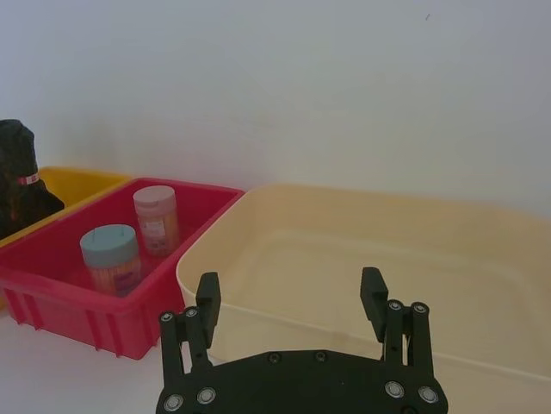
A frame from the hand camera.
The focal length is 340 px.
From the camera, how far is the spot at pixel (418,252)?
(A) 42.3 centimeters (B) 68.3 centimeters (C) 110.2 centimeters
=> A
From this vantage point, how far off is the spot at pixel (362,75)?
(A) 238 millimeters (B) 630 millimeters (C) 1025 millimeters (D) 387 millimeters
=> D
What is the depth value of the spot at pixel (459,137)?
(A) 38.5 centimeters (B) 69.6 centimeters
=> A
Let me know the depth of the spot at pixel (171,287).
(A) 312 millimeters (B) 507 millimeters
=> A
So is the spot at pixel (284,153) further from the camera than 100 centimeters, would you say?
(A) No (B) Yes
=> A
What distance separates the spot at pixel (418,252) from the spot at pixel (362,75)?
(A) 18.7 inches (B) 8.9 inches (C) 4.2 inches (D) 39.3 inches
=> B
